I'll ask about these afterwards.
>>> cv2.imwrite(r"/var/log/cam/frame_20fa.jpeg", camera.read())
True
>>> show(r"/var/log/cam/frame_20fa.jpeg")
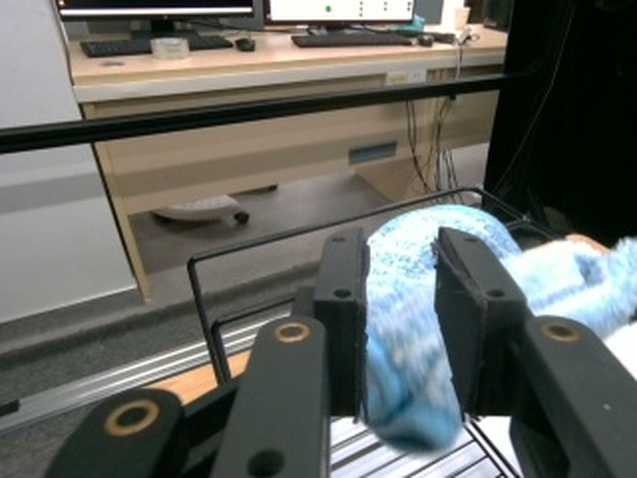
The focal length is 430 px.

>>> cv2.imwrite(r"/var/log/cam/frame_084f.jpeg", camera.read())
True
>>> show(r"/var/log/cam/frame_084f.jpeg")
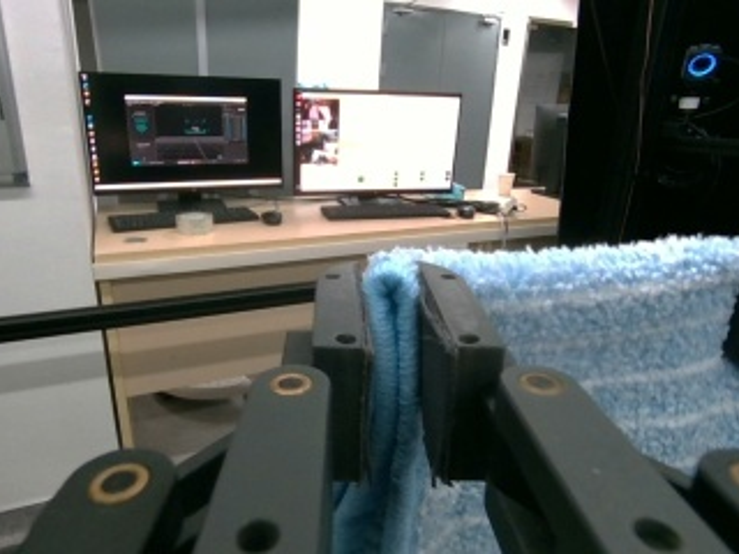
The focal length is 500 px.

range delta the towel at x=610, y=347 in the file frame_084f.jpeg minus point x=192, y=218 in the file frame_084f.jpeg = -1.2m
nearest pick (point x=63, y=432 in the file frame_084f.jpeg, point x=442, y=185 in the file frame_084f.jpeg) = point x=63, y=432 in the file frame_084f.jpeg
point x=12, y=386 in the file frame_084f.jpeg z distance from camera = 1.1m
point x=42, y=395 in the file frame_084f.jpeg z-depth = 1.2m
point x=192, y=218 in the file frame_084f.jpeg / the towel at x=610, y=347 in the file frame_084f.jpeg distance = 1.4m
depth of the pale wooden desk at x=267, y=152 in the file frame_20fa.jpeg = 1.5m
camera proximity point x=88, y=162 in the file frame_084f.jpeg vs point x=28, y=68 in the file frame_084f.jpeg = point x=28, y=68 in the file frame_084f.jpeg
